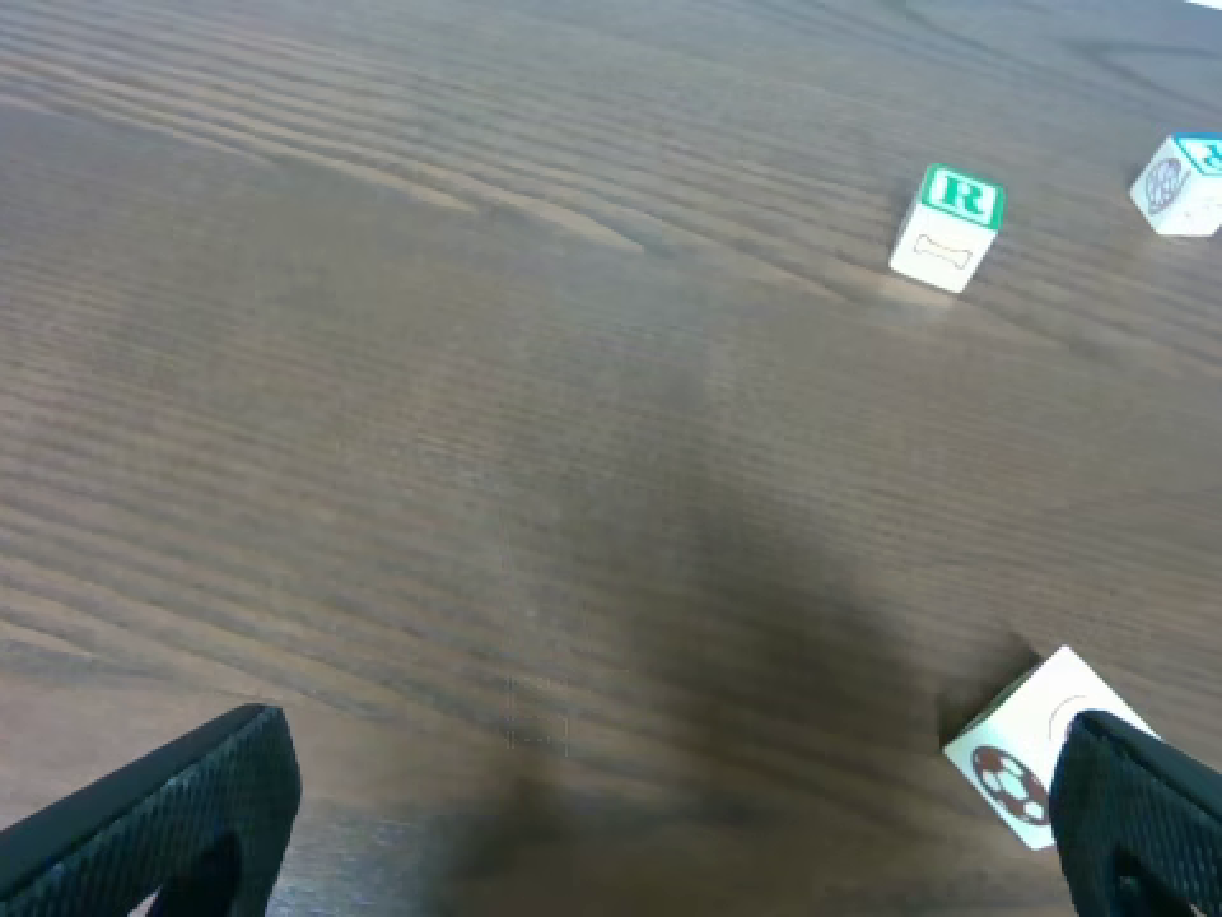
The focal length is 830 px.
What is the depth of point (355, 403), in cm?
24.2
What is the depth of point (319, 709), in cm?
19.2
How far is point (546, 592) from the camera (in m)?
0.22
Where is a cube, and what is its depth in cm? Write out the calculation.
Location: (953, 217)
Endpoints: (928, 282), (970, 178)
Span in the image = √((970 − 928)² + (282 − 178)²) = 112 px
True span ≈ 4.0 cm
Distance = focal length × true span ÷ span in the image = 830 × 4.0 ÷ 112 = 29.6 cm
